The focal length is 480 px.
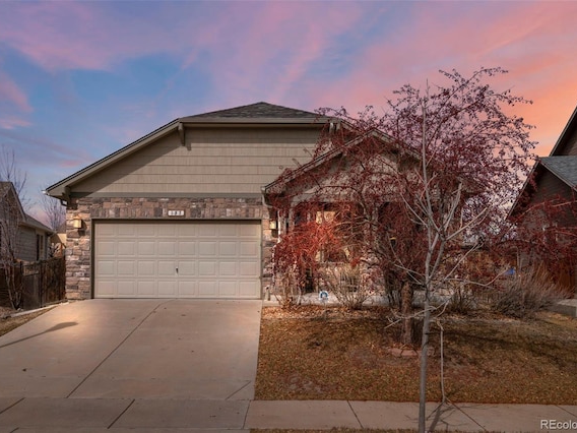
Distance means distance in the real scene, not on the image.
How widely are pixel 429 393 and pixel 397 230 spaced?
257cm

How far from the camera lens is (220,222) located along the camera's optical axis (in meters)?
13.3

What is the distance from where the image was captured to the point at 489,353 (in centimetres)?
858

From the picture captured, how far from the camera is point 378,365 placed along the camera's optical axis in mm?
7867

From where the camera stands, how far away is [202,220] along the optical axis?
1325cm

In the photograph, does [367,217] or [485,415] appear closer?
[485,415]

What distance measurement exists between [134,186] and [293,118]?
4790mm

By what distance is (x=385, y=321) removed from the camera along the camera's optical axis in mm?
10431

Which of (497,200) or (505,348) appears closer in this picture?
(497,200)

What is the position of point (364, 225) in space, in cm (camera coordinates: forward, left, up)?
(812, -127, -15)

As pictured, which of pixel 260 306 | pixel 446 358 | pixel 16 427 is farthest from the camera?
pixel 260 306

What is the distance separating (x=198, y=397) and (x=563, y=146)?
20.4 m

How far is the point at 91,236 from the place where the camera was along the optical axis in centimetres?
1320

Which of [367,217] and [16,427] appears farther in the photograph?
[367,217]

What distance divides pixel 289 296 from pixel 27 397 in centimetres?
652

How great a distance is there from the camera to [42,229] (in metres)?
27.1

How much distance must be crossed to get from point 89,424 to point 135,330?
445cm

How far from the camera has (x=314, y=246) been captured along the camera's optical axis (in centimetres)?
764

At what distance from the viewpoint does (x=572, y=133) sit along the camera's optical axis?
803 inches

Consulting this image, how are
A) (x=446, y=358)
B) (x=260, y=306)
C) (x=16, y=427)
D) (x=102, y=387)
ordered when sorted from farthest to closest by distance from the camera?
(x=260, y=306)
(x=446, y=358)
(x=102, y=387)
(x=16, y=427)

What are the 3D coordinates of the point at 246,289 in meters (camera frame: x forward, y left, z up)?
(13.14, 1.16, -1.99)

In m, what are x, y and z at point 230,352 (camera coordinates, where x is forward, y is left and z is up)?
(8.70, 1.06, -2.46)

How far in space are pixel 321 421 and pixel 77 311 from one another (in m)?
8.04
